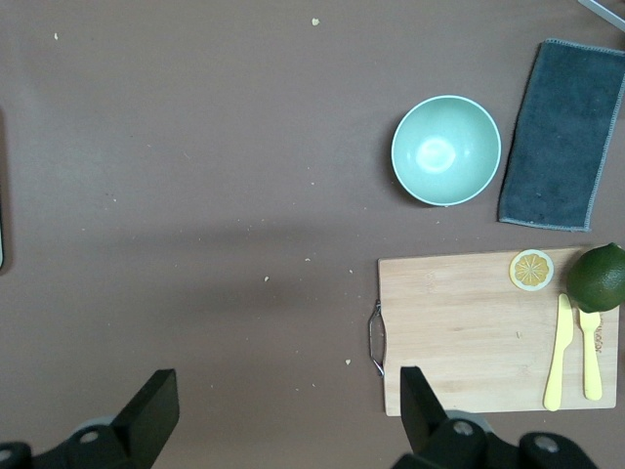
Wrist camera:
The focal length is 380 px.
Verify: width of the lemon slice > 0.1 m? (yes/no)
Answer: No
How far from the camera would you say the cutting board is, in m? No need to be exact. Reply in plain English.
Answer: Close to 0.53 m.
